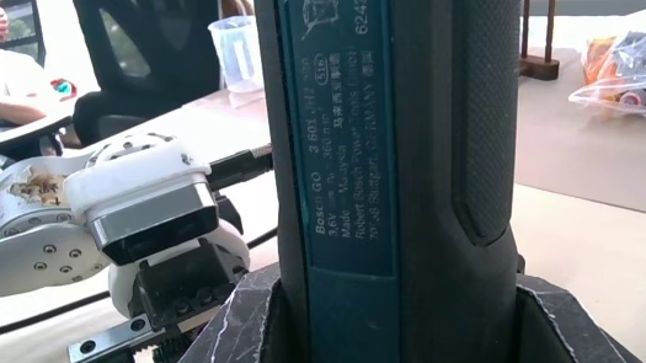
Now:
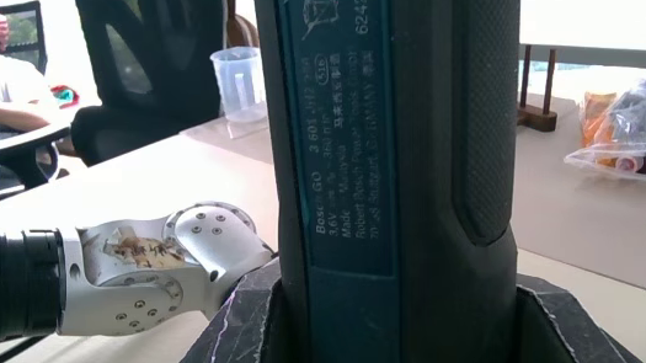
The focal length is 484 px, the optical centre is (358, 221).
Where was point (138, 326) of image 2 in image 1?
moved
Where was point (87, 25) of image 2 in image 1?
[82, 11]
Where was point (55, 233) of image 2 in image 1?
moved
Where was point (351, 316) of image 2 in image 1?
on the gripper
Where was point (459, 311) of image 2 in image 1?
on the gripper
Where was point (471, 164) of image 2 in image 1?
on the gripper
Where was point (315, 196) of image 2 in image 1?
on the gripper
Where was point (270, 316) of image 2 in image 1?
on the gripper
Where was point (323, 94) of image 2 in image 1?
on the gripper
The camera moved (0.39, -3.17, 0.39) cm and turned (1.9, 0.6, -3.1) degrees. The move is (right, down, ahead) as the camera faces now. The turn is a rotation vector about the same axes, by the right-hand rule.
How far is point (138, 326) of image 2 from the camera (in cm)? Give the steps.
In image 1: it moved, so can't triangulate
Depth by eye ≈ 27.3 cm
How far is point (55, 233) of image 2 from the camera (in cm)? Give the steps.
In image 1: it moved, so can't triangulate
Depth by eye ≈ 26.0 cm
